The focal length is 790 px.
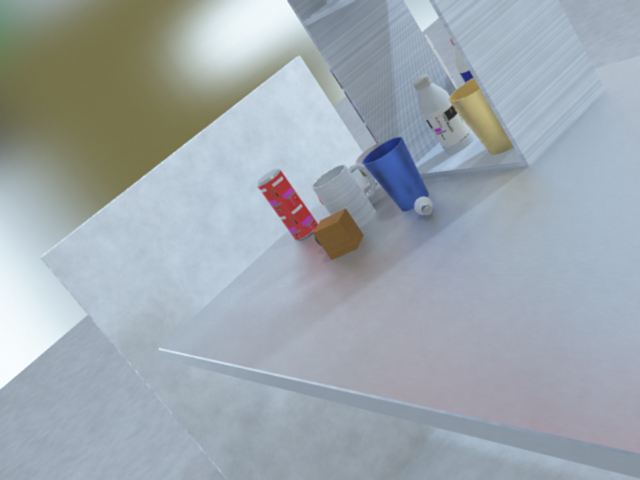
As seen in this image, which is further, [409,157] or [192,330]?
[192,330]

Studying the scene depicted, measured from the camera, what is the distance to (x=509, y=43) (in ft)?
3.662

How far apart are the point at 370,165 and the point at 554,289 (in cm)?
48.0

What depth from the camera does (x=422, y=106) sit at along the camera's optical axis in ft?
4.346

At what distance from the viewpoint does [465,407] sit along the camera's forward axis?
0.743 metres

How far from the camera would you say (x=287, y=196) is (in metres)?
1.437

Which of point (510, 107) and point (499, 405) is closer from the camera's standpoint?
point (499, 405)

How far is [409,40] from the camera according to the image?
4.648ft

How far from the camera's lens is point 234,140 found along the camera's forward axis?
70.78 inches

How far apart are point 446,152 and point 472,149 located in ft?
0.200

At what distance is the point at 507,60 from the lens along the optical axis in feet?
3.657

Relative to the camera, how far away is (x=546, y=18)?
3.771ft

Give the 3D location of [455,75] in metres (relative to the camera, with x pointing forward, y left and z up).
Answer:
(5.134, -0.881, 1.070)

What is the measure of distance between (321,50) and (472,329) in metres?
0.656

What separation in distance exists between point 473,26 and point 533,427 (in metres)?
0.618

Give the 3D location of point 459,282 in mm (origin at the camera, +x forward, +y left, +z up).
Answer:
(961, -170, -52)

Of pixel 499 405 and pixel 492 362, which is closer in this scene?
pixel 499 405
